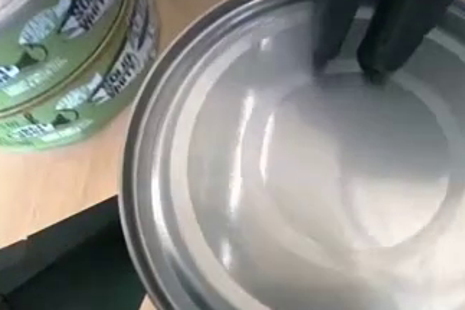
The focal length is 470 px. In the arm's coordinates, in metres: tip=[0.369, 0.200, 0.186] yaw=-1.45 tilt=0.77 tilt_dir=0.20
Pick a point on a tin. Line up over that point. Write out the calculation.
Tin: pixel (356, 172)
Spot straight below the gripper: (345, 200)
Offset right in the picture ≈ 0.002 m
Offset up in the picture ≈ 0.004 m
Picture right, in the arm's axes = (cos(yaw), sin(yaw)) = (cos(-1.45), sin(-1.45)) = (0.121, -0.993)
Picture up, in the arm's axes = (-sin(yaw), cos(yaw)) = (0.993, 0.121)
Move = offset right × picture right + offset up × picture up = 0.002 × (0.121, -0.993) + 0.004 × (0.993, 0.121) = (0.004, -0.002) m
New position = tip + move = (0.369, 0.200) + (0.004, -0.002) = (0.373, 0.198) m
Length of the move = √(0.004² + (-0.002)²) = 0.004 m
Lined up to begin with (within 0.02 m)? 0.004 < 0.02, so yes
